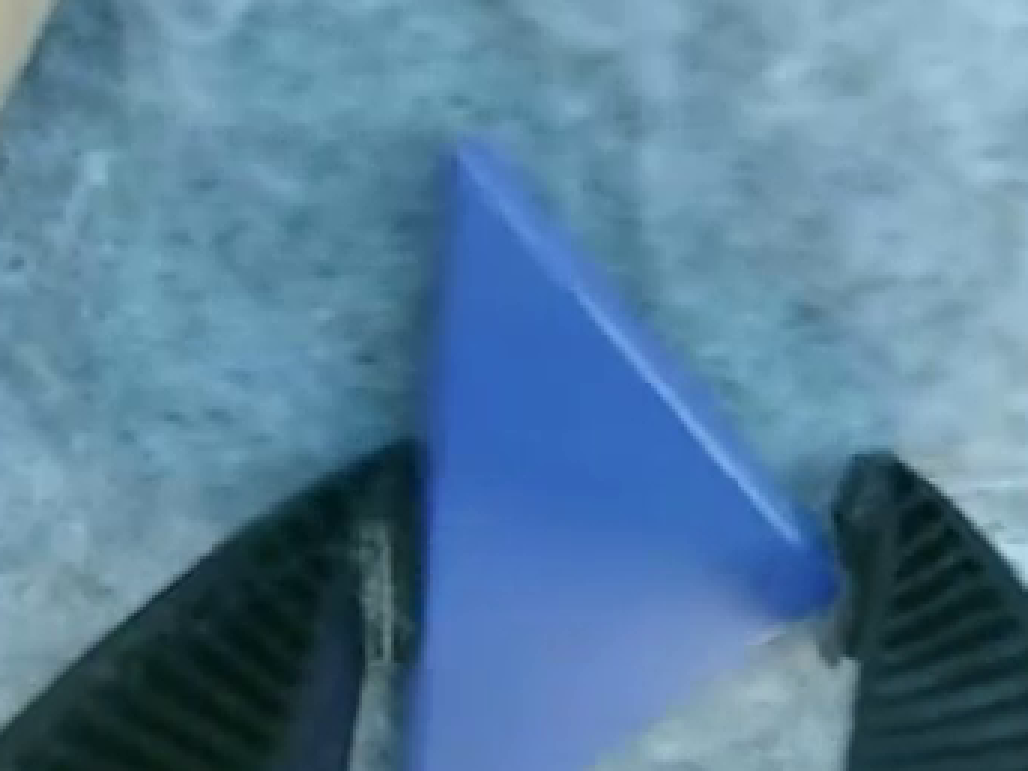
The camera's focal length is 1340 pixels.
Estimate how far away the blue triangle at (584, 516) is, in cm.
10.4
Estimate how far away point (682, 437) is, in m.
0.102
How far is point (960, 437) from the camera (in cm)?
11.1
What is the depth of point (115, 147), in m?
0.104
